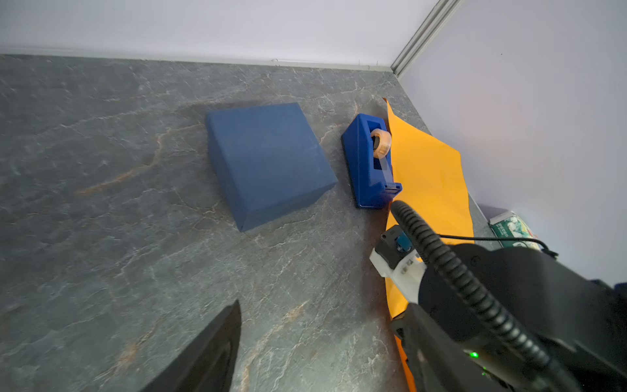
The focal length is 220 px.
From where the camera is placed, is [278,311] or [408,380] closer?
[278,311]

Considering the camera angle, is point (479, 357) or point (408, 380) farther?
point (408, 380)

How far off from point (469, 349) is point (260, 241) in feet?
0.806

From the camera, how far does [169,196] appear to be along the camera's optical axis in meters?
0.279

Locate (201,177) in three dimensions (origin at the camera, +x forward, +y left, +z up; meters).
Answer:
(0.305, 0.160, 0.020)

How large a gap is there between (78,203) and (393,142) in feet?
1.748

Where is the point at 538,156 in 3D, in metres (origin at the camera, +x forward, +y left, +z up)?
(0.505, -0.505, 0.079)

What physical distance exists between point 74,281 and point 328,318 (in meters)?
0.276

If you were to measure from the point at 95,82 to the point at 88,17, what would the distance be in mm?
81

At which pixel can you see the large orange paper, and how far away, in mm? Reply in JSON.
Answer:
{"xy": [423, 163], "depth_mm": 532}

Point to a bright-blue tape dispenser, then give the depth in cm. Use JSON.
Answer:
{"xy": [372, 163], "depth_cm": 37.5}

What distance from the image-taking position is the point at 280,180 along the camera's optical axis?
26.6cm

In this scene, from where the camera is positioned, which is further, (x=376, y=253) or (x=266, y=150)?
(x=266, y=150)

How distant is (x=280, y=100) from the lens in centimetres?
42.5

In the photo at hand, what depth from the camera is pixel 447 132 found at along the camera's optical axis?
639mm

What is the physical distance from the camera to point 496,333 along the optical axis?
0.101 metres

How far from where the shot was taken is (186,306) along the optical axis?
0.241 meters

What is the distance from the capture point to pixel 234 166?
9.79 inches

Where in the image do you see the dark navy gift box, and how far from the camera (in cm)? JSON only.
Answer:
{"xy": [267, 163], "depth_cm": 26.9}

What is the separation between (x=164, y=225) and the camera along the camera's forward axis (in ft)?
0.865
